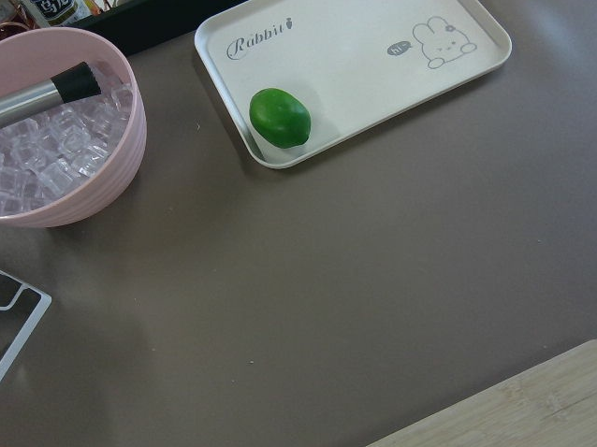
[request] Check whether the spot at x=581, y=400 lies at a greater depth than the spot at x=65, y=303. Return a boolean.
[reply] False
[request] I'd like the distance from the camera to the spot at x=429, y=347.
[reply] The spot at x=429, y=347 sits about 0.371 meters away.
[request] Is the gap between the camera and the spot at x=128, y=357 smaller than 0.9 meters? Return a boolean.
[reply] True
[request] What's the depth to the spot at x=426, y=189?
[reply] Looks like 0.425 meters.
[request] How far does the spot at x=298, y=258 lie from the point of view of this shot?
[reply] Roughly 0.411 meters.
